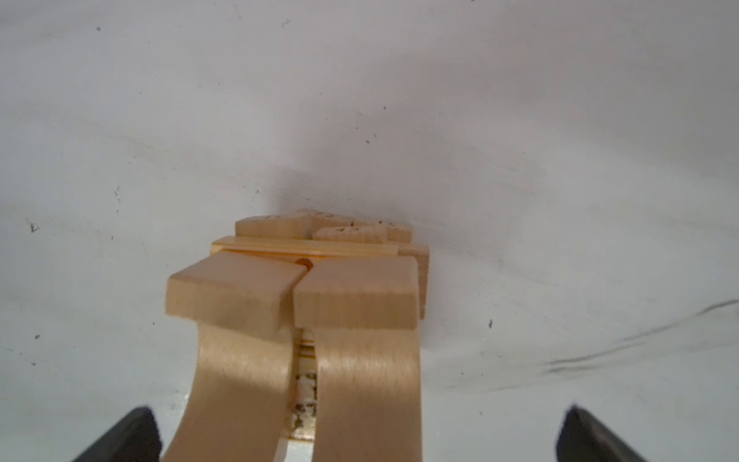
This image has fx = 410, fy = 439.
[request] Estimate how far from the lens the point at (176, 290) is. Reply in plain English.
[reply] The distance between the lens and the point at (176, 290) is 0.105 meters.
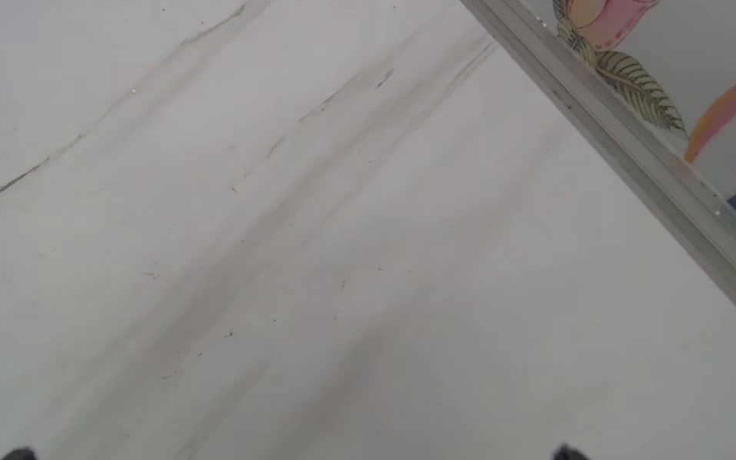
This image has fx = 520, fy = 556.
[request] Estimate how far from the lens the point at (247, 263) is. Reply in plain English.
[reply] The distance between the lens and the point at (247, 263) is 0.225 meters.
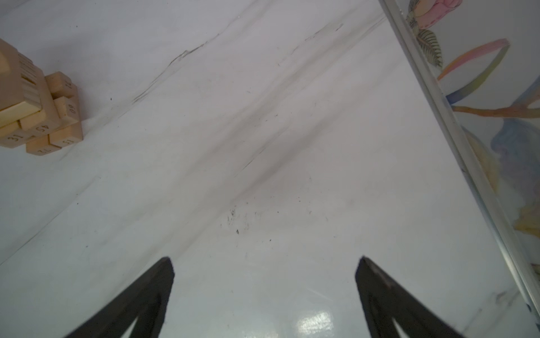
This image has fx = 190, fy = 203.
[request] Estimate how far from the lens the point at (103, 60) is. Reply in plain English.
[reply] The distance between the lens and the point at (103, 60) is 0.255 meters.
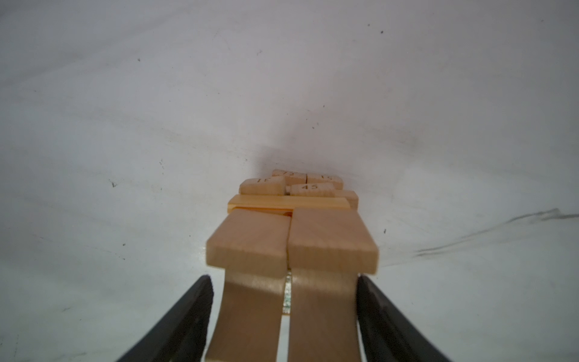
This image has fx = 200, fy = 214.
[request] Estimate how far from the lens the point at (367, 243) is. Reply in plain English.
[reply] The distance between the lens and the point at (367, 243) is 0.070 meters.
